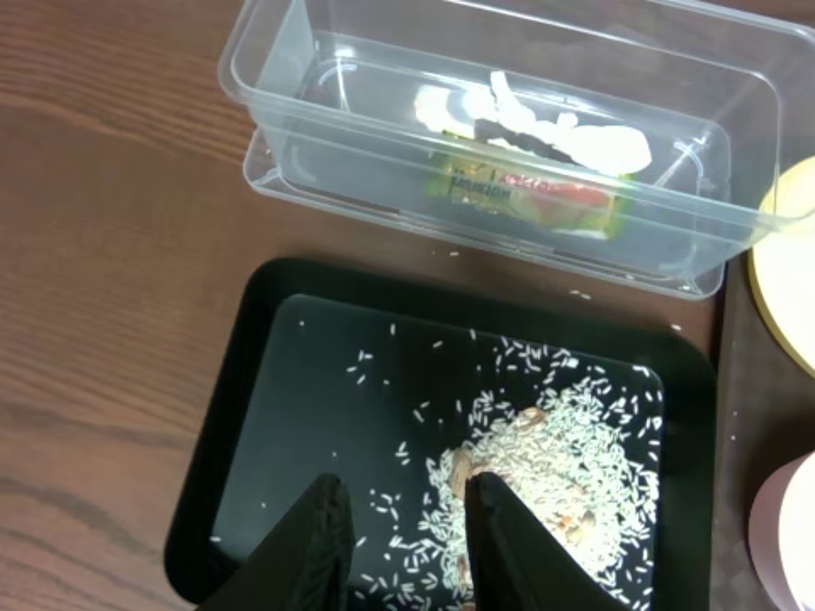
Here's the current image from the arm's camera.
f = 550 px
| approach-axis distance from the gripper tips to the black tray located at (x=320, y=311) | 24.2 cm. |
| sideways move to the black tray | 5.1 cm left. |
